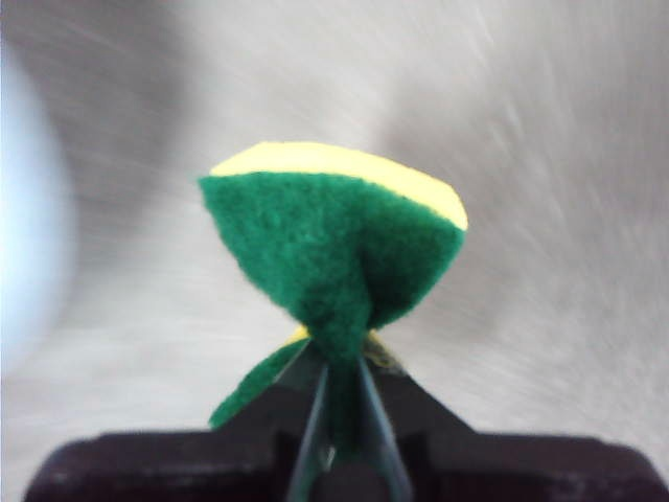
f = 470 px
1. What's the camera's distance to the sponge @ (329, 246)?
0.105 metres
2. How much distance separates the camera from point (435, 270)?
0.115 metres
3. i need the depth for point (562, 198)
0.201 metres
